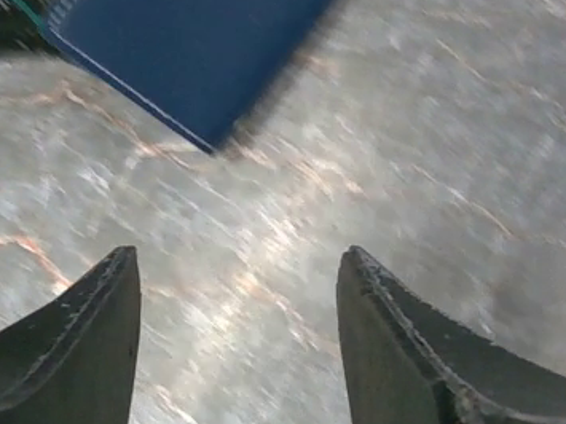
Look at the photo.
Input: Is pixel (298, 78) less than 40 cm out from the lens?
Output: yep
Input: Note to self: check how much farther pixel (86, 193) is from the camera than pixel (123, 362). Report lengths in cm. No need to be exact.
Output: 15
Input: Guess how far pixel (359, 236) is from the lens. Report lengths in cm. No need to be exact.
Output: 24
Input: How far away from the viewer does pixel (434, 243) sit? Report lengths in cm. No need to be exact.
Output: 23
